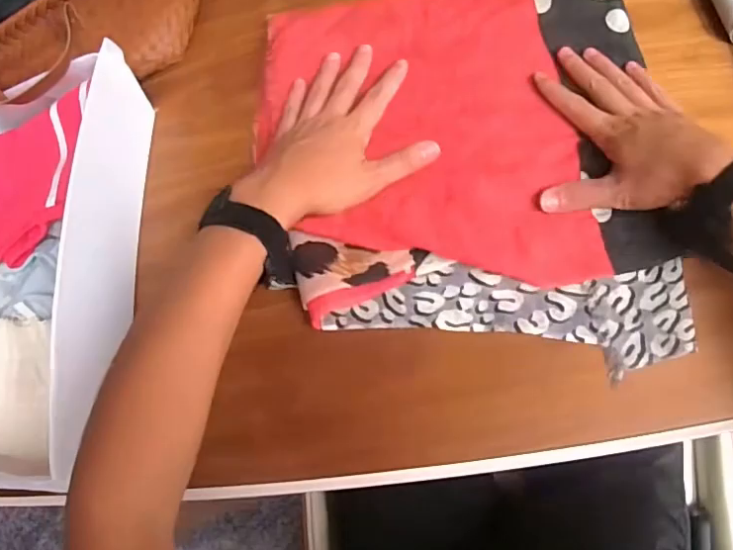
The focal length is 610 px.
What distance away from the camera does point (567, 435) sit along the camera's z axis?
429mm

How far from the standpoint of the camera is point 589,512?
530mm

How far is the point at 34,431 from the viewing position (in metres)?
0.512

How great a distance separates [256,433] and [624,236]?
13.86 inches

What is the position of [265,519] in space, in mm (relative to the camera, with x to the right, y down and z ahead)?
(-230, 516, 1221)

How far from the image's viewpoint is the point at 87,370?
448 mm

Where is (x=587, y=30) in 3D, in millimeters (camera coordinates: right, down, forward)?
(195, -234, 507)

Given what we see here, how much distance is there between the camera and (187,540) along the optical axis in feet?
4.065

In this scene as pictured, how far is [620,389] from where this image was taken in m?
0.421

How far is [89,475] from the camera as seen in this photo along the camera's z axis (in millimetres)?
319

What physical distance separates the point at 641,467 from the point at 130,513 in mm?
467

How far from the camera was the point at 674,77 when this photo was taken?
1.559 feet

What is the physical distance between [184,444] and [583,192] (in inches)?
13.32

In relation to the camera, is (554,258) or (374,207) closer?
(554,258)

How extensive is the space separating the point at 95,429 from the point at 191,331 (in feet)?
0.281

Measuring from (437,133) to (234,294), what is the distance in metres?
0.225

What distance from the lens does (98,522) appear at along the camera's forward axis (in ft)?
0.983

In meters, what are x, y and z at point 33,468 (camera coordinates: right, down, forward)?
(-0.335, 0.174, 0.509)

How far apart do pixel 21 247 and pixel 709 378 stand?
2.040 feet

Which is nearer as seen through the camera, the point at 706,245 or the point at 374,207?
the point at 706,245
